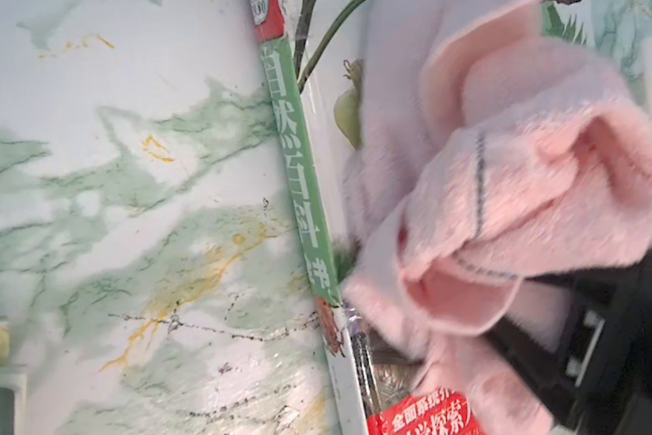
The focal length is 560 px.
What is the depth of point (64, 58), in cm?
18.6
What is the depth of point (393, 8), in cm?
22.0
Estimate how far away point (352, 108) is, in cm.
22.7
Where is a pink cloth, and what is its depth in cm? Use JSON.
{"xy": [514, 170], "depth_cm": 17.1}
